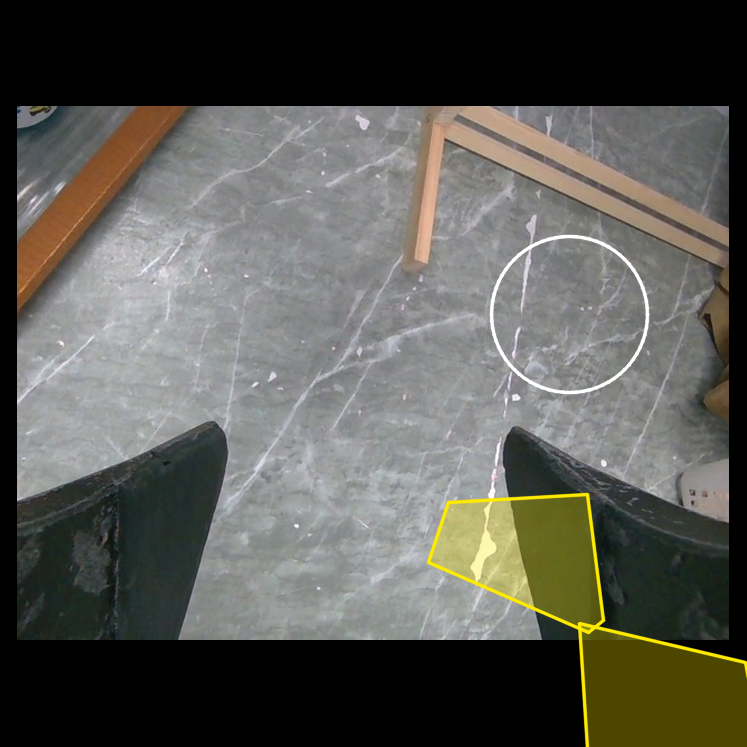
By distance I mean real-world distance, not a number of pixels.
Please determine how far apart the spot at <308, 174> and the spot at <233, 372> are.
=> around 0.161m
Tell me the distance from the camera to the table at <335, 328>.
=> around 0.353m
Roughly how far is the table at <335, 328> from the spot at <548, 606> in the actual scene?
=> around 0.268m
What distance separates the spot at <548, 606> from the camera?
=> around 0.108m
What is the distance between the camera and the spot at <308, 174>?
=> around 0.362m
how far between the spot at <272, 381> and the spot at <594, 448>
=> around 0.296m
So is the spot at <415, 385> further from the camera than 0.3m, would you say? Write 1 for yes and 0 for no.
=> 1
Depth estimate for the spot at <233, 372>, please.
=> around 0.321m
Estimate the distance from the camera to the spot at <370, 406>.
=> around 0.354m
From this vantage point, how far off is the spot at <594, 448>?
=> around 0.431m
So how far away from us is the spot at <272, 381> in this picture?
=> around 0.330m
